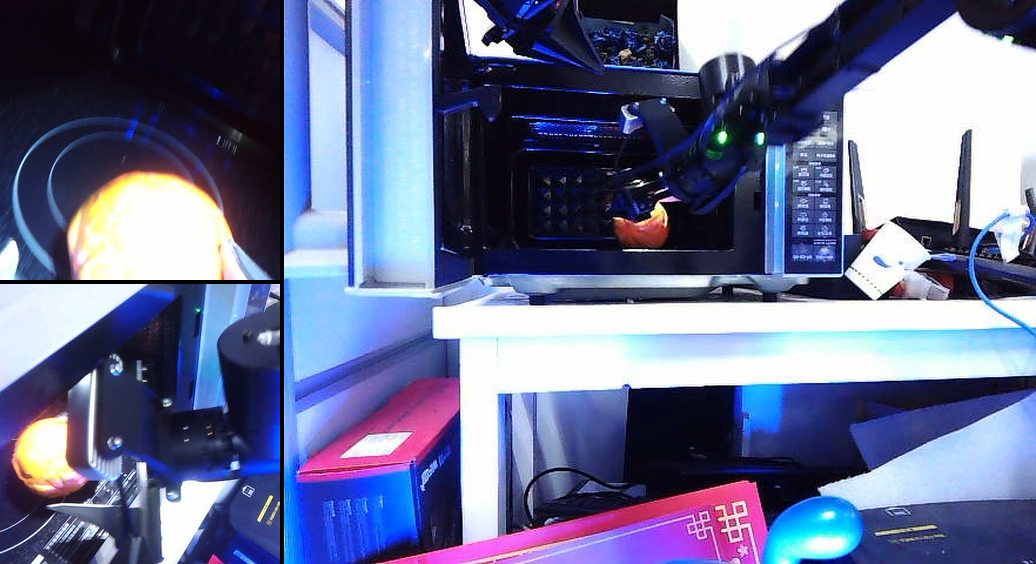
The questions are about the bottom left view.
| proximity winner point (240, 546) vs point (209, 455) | point (209, 455) |
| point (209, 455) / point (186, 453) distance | 16 millimetres |
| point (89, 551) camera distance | 274 millimetres |
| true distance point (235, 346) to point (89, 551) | 218 millimetres |
